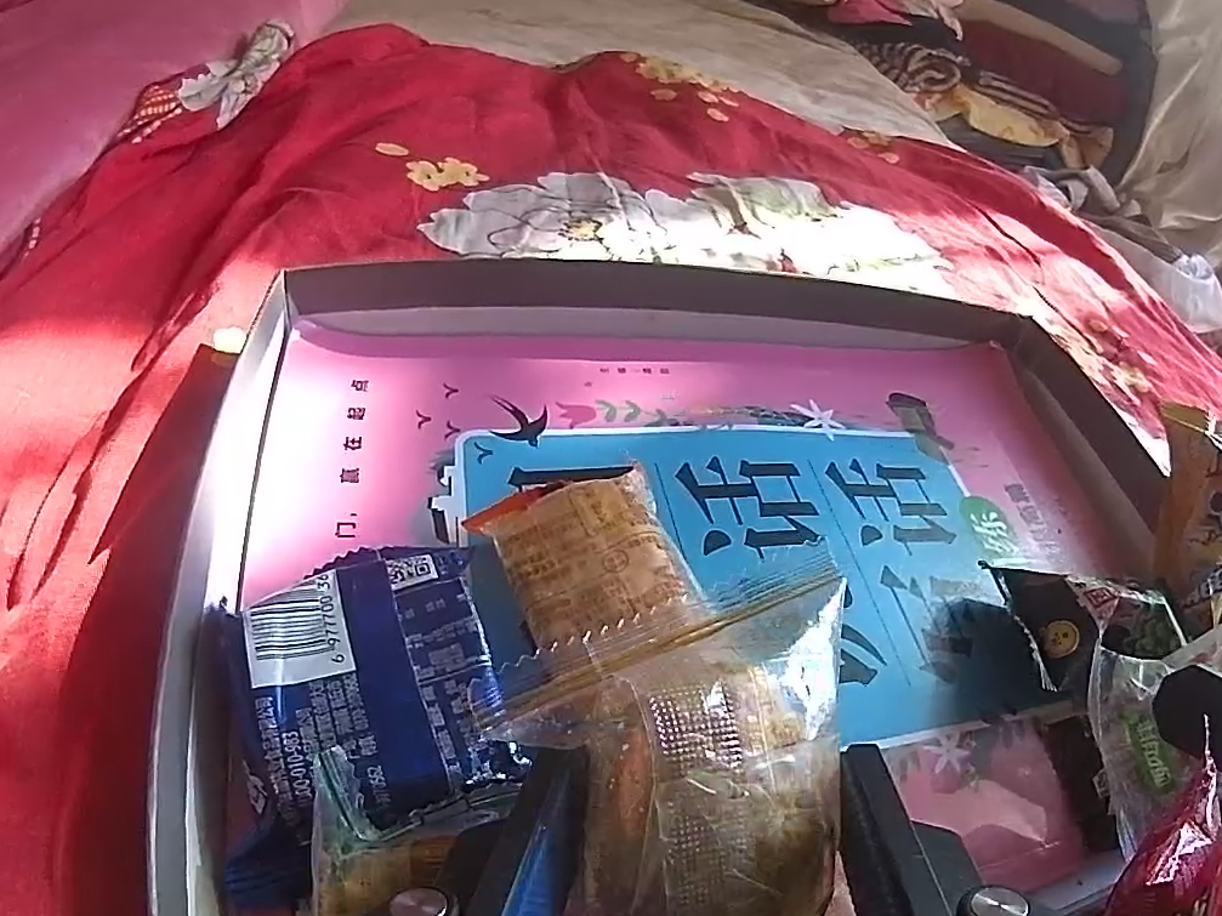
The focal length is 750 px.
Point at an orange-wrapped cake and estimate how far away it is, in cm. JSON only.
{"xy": [596, 567], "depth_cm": 16.3}
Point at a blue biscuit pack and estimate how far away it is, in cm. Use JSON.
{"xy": [365, 676], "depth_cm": 13.2}
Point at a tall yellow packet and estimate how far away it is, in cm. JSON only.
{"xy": [1203, 506], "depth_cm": 20.9}
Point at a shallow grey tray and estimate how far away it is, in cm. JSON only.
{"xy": [177, 712], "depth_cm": 11.4}
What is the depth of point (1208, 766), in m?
0.113
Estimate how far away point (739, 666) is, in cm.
11.0
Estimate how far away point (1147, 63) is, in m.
1.289
